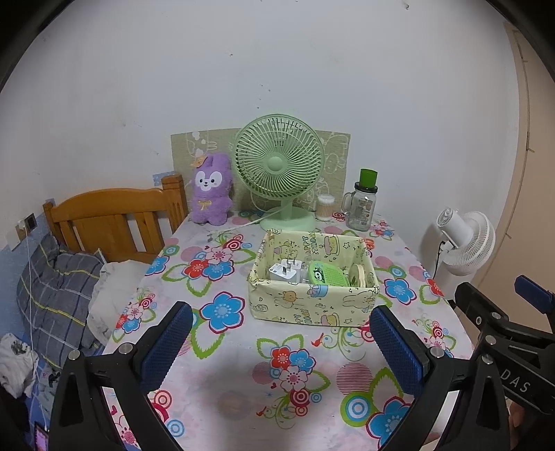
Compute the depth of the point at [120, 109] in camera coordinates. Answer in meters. 0.499 metres.
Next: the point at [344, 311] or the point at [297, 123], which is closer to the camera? The point at [344, 311].
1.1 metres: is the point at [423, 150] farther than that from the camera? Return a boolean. False
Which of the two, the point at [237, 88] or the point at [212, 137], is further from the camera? The point at [212, 137].
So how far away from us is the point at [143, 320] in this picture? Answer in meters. 0.330 metres.
